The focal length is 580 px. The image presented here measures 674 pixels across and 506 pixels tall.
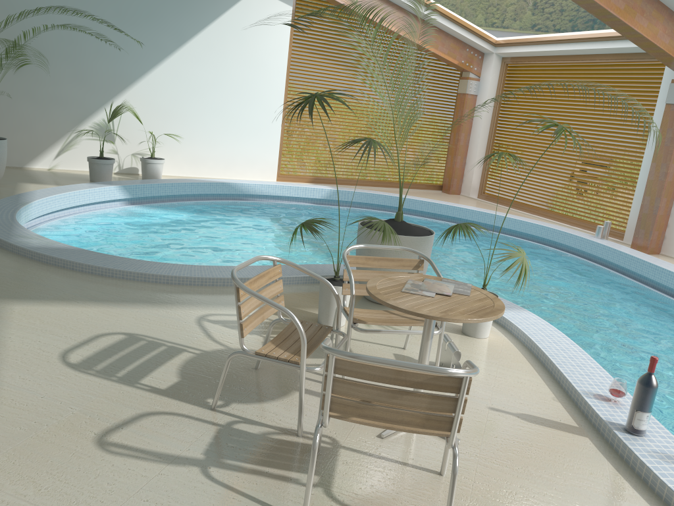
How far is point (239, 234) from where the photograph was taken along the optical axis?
7.98 metres

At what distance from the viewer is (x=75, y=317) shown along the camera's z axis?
3948 mm

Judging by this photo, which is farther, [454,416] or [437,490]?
[437,490]

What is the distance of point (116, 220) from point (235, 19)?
462cm

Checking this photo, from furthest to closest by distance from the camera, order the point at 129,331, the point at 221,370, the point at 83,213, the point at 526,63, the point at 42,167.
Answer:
the point at 526,63, the point at 42,167, the point at 83,213, the point at 129,331, the point at 221,370

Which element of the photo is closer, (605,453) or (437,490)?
(437,490)

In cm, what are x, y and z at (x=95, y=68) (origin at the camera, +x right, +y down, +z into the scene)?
(-400, -305, 967)

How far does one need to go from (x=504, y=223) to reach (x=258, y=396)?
26.3 feet

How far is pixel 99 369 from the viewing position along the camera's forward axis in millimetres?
3272

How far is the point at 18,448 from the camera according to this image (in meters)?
2.51

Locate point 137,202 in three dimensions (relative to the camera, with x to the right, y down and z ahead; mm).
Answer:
(-3139, -791, 9172)

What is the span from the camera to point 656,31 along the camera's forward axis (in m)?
7.62

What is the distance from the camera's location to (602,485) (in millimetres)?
2758

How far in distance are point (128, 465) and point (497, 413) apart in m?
2.00

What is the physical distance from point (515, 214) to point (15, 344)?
9.54m

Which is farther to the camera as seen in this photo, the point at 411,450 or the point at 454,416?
the point at 411,450

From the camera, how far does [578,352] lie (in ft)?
13.8

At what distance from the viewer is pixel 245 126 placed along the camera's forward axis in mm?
10997

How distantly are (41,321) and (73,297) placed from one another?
49cm

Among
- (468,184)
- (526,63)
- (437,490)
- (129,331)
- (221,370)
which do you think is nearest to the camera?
(437,490)

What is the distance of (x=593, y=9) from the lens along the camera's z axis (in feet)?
23.9

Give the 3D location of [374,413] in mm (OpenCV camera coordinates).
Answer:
(146, 616, 2244)

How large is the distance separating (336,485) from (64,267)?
3.42 m
